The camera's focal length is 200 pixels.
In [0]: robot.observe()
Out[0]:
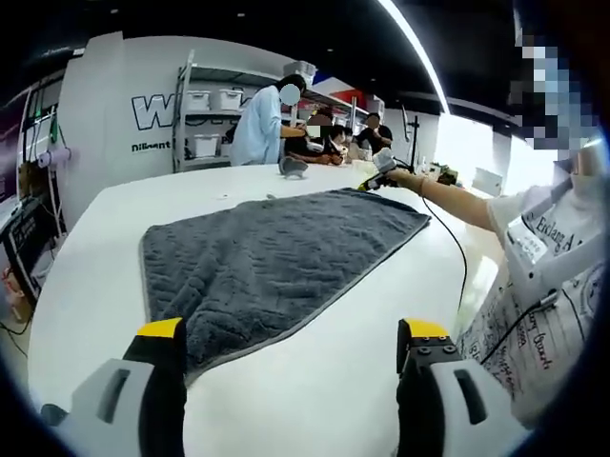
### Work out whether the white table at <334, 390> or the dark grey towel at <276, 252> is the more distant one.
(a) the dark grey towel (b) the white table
(a)

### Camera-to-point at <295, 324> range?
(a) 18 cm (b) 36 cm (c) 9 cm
(a)

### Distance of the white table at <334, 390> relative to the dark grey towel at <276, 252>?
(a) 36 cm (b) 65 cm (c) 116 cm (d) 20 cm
(d)

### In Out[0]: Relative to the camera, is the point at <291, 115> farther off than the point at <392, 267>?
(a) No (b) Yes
(b)

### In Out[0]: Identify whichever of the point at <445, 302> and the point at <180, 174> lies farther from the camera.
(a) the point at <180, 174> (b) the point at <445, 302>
(a)

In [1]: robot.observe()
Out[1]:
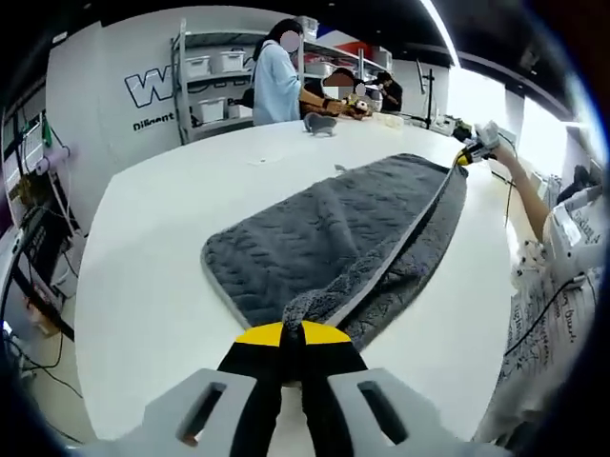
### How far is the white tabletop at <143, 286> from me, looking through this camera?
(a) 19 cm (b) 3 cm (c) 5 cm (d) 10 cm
(a)

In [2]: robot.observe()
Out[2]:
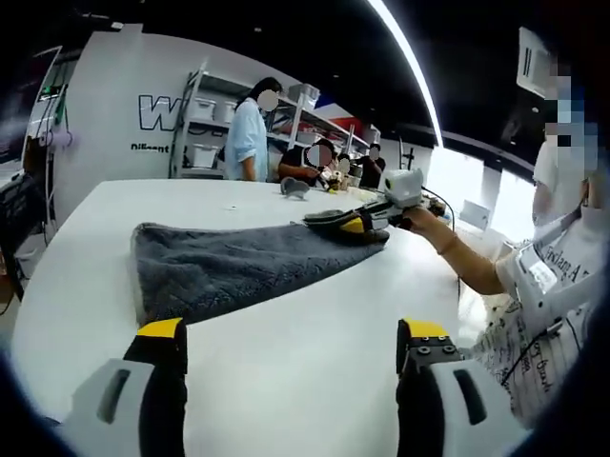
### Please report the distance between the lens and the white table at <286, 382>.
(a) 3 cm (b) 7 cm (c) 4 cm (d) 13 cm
(d)

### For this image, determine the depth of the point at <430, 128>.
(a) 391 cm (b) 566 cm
(a)

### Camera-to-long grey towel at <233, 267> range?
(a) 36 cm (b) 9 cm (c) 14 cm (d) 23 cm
(d)

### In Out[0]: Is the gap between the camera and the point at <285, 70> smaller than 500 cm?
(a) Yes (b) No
(a)

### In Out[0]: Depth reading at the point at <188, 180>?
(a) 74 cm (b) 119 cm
(a)

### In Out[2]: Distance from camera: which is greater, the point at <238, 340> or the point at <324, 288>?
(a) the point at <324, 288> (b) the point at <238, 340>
(a)

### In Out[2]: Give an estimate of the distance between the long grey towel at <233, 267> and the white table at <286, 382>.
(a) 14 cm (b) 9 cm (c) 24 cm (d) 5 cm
(a)

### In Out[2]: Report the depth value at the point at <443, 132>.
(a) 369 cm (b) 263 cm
(a)

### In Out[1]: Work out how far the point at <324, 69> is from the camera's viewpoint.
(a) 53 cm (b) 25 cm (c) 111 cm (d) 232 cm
(d)

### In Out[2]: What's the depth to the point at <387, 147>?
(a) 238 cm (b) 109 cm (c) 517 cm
(c)

